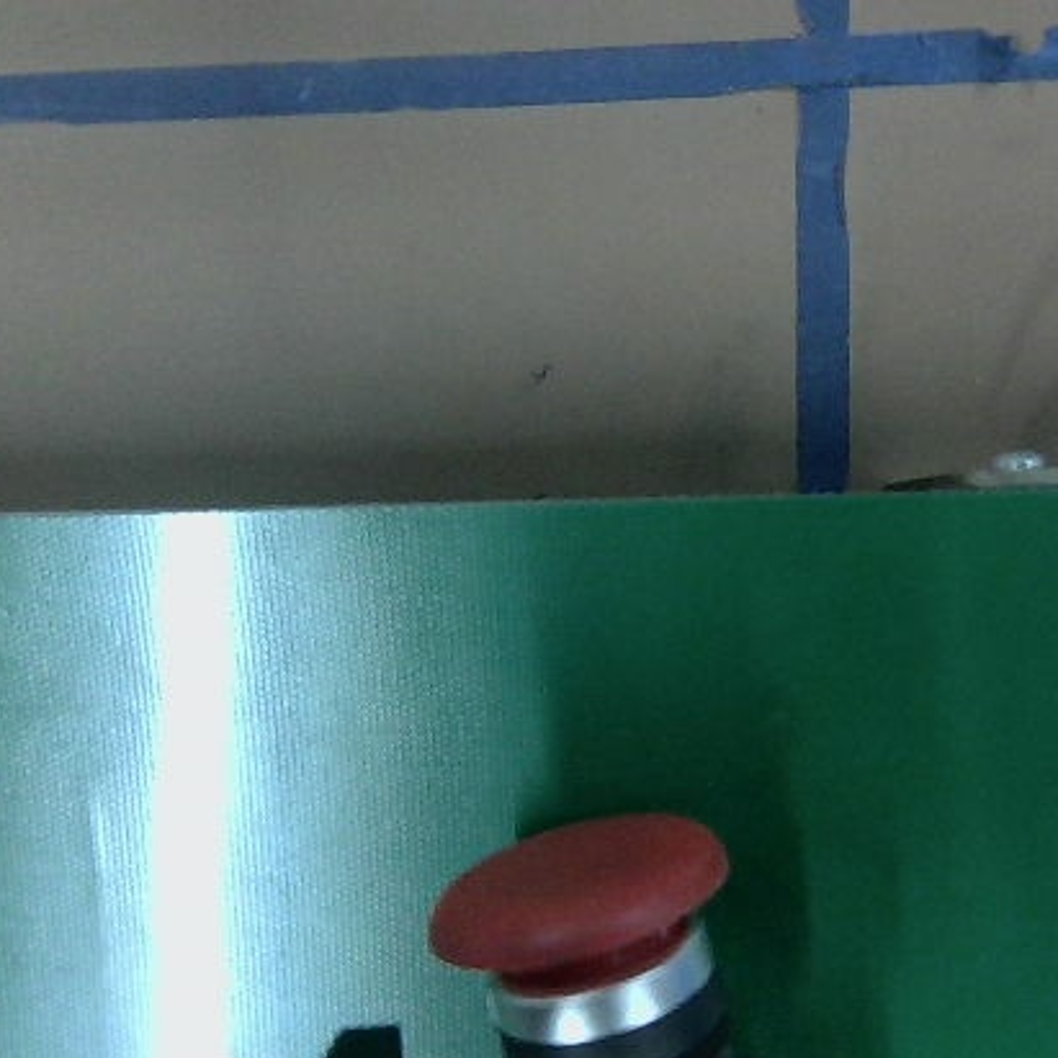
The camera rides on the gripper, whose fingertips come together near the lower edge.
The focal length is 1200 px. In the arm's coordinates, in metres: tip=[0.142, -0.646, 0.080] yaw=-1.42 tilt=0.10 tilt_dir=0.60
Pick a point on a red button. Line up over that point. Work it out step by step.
Red button: at (590, 902)
Going straight down, the gripper lands at: (757, 1010)
Error right in the image ≈ -0.021 m
Error up in the image ≈ 0.023 m
Image right, in the arm's axes = (cos(yaw), sin(yaw)) = (cos(-1.42), sin(-1.42)) = (0.150, -0.989)
Image up, in the arm's axes = (-sin(yaw), cos(yaw)) = (0.989, 0.150)
Move = error right · image right + error up · image up = -0.021 · (0.150, -0.989) + 0.023 · (0.989, 0.150) = (0.020, 0.024) m
Goal = tip + move = (0.142, -0.646) + (0.020, 0.024) = (0.162, -0.622) m
Distance to move = √(0.020² + 0.024²) = 0.031 m
Lined up before the move (within 0.02 m)? 0.031 ≥ 0.02, so no
